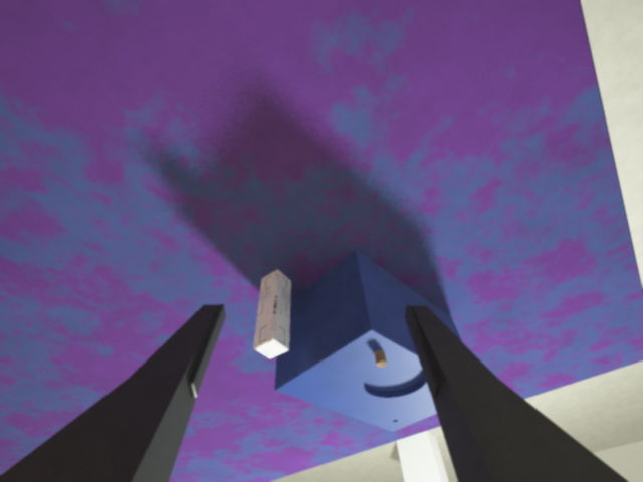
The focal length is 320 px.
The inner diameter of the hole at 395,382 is 5.1 cm.
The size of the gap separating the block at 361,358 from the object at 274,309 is 1.8 cm.
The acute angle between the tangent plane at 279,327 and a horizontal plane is 90 deg.
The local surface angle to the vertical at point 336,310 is 0 deg.
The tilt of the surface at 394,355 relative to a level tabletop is 0 deg.
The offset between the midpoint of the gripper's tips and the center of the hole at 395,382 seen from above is 17.0 cm.
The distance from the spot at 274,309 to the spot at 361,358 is 7.3 cm.
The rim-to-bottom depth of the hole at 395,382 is 0.6 cm.
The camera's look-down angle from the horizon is 50 deg.
